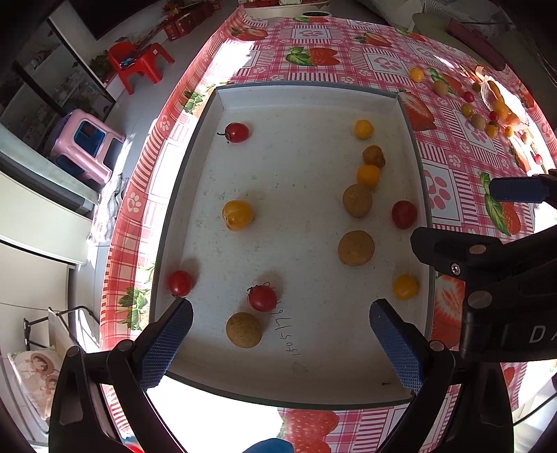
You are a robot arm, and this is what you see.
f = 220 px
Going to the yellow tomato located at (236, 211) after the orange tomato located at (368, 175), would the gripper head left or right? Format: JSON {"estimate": "left"}
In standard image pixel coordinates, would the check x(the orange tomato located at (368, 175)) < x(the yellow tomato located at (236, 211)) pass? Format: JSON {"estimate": "no"}
